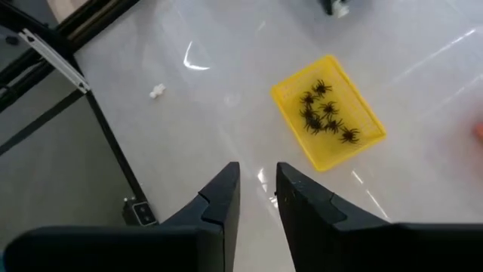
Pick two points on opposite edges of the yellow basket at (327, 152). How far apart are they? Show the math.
True size ≈ 11.8 cm
Edges: (294, 133), (359, 93)
Size in the image = √((359 − 294)² + (133 − 93)²) = 76 px
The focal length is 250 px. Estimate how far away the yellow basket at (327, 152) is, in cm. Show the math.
Distance = focal length × true size / size in the image = 250 × 11.8 / 76 = 38.8 cm
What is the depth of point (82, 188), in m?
1.046
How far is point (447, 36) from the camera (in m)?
0.401
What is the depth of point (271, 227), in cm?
41.2
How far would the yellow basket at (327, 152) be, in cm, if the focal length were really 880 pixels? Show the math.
Distance = focal length × true size / size in the image = 880 × 11.8 / 76 = 136.6 cm
